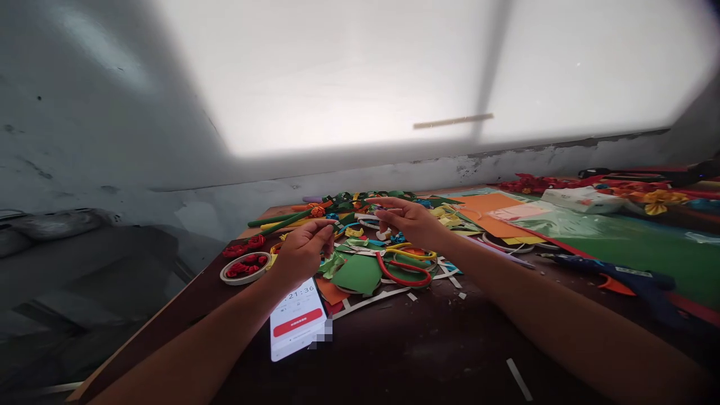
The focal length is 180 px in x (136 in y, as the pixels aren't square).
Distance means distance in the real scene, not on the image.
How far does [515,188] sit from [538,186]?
2.60 inches

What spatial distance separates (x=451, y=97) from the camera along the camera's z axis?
0.595m

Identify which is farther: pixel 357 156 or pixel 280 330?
pixel 357 156

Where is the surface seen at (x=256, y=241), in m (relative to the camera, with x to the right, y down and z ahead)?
(-0.258, 0.129, 0.429)

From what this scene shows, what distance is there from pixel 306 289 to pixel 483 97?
0.890 metres

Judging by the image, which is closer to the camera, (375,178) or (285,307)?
(285,307)

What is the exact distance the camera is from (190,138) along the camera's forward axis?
1.925 ft

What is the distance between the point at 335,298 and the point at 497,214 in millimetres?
469

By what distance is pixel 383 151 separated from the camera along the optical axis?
0.688 metres

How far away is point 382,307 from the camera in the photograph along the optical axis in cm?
25.3

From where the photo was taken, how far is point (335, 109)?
586mm

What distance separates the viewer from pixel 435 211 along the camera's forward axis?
1.473 feet

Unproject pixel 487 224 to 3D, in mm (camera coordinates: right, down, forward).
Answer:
(302, 73, 428)

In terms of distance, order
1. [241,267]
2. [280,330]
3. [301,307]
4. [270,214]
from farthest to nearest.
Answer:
[270,214]
[241,267]
[301,307]
[280,330]

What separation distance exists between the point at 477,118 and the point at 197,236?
134.5 cm

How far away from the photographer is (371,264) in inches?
13.08

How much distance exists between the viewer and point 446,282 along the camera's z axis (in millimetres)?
285

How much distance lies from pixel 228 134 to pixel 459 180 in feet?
3.087

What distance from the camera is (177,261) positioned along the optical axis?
864mm

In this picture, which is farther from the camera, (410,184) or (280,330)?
(410,184)

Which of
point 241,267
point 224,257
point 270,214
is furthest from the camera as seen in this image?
point 270,214

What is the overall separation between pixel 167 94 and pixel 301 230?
0.714 metres

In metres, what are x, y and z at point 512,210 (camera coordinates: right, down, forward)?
(0.410, 0.031, 0.485)
